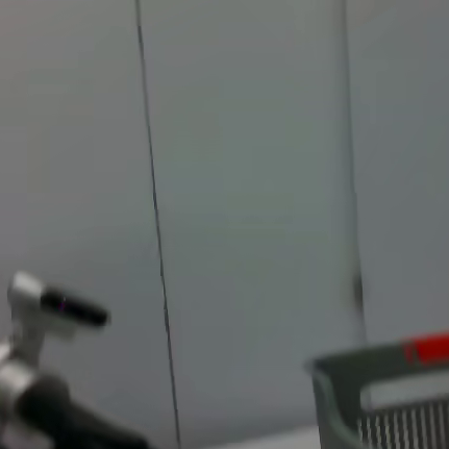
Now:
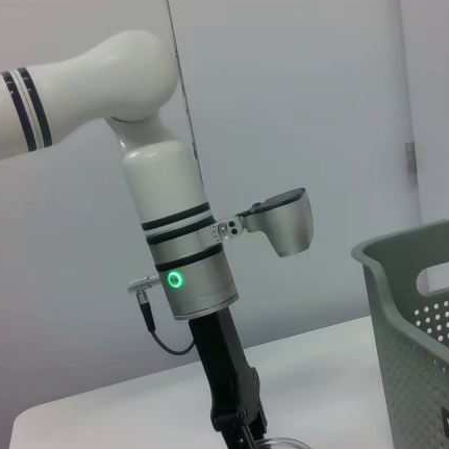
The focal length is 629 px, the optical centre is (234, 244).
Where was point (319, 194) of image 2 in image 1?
[273, 307]
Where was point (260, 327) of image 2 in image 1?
[210, 434]
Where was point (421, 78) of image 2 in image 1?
[369, 211]
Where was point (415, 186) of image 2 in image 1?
[361, 307]
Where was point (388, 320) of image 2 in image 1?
[333, 429]
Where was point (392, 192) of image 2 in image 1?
[340, 310]
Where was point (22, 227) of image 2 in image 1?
out of view
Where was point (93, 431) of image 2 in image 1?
out of view
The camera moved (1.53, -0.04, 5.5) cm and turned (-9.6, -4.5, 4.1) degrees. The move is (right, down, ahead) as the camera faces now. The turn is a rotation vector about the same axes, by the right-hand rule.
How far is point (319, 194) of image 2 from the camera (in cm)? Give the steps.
In image 1: (273, 307)
Lens distortion: small
Corrected for the turn = (273, 307) rotated by (9.6, 4.5, -4.1) degrees = (324, 197)
Disparity in x = 324 - 319 = 5 px, too small to triangulate
Depth by eye ≈ 89.8 cm
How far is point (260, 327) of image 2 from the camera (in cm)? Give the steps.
In image 1: (210, 434)
Lens distortion: small
Corrected for the turn = (210, 434) rotated by (9.6, 4.5, -4.1) degrees = (269, 323)
Disparity in x = 269 - 260 = 9 px, too small to triangulate
Depth by eye ≈ 93.8 cm
